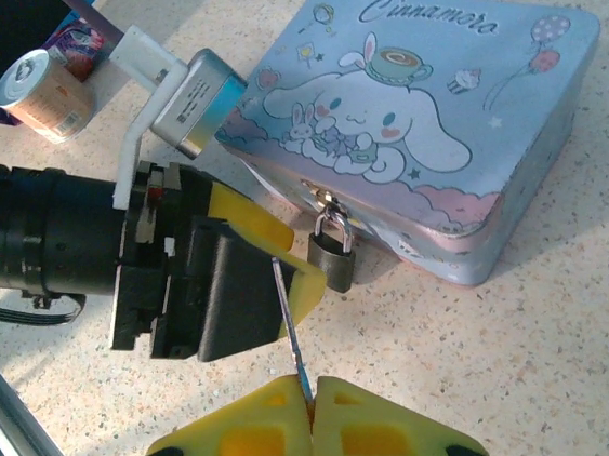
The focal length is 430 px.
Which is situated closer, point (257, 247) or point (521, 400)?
point (257, 247)

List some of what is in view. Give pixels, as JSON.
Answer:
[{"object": "key", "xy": [289, 326]}]

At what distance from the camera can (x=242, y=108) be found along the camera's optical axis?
0.260 metres

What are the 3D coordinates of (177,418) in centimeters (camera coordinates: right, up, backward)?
(-8.1, -12.3, -26.7)

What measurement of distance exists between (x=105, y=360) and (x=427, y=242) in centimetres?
25.3

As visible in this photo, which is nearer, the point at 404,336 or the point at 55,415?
the point at 404,336

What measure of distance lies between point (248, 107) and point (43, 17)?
56.3 centimetres

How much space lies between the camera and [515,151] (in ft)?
0.589

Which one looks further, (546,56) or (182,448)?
(546,56)

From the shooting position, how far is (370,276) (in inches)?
10.26

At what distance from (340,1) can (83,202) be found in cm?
19.5

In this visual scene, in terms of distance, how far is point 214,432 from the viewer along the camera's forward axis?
6.7 centimetres

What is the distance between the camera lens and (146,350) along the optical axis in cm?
30.1

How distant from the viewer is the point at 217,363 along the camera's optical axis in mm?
274

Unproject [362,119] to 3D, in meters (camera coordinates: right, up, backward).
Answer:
(0.030, 0.056, -0.219)

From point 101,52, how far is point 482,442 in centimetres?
57.0

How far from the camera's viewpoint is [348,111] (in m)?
0.225

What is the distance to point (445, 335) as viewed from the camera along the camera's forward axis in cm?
22.8
